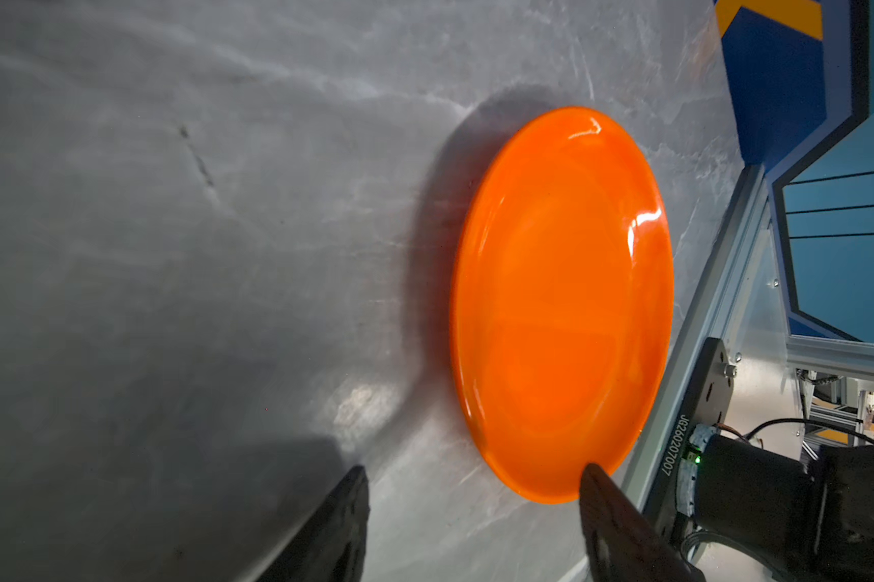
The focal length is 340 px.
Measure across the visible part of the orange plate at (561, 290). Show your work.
True size ≈ 14.3 cm
Edge pixels: (554, 502), (570, 107)
Size in the image = sqrt((570 - 554)^2 + (502 - 107)^2) = 395 px
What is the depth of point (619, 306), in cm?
18.0
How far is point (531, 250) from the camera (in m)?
0.139
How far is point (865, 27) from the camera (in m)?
0.269
